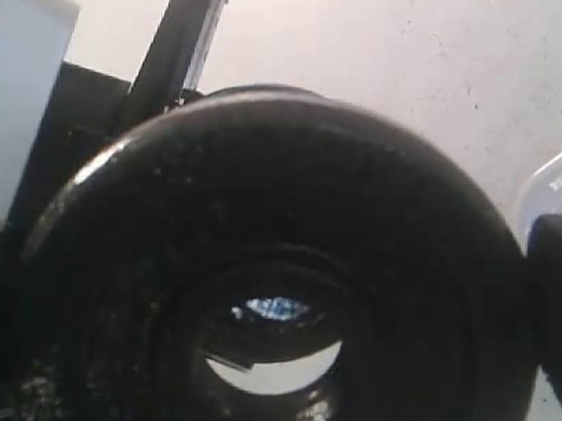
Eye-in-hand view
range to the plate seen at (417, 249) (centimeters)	10.0
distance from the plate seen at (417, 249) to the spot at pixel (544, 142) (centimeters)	24.0
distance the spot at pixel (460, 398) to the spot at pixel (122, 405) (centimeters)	5.0
